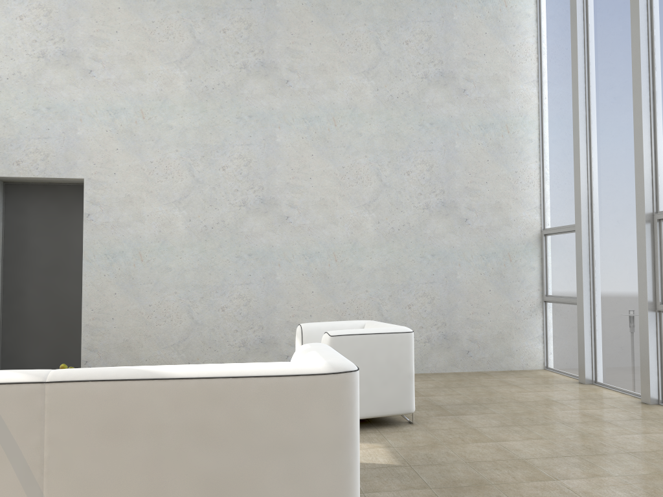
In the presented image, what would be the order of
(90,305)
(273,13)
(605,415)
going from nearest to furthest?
(605,415), (90,305), (273,13)

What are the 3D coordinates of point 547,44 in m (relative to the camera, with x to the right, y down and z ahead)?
(2.50, -2.36, 6.66)

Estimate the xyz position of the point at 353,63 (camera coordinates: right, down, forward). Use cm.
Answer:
(24, -208, 643)

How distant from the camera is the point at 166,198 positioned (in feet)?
19.8

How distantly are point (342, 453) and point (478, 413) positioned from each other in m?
2.38

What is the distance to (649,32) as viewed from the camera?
4.96 metres

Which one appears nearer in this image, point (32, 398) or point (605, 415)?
point (32, 398)

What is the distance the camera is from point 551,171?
6.55 metres

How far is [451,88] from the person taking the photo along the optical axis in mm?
6604

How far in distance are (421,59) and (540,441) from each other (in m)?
4.42

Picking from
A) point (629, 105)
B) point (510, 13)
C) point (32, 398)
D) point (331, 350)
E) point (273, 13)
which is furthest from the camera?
point (510, 13)

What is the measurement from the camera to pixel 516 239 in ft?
21.8

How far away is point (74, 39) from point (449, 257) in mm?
4634

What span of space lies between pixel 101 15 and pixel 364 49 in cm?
283

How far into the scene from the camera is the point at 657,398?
4830 millimetres

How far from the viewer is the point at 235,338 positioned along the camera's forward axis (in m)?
6.08

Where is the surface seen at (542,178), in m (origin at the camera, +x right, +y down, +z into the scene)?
(2.47, -0.82, 6.73)

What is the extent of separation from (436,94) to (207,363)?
154 inches

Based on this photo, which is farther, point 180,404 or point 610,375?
point 610,375

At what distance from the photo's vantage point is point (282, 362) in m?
2.53

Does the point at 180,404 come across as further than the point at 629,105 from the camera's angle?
No

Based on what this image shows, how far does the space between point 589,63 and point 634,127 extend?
3.86 feet

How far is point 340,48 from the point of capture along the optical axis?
6.41 metres
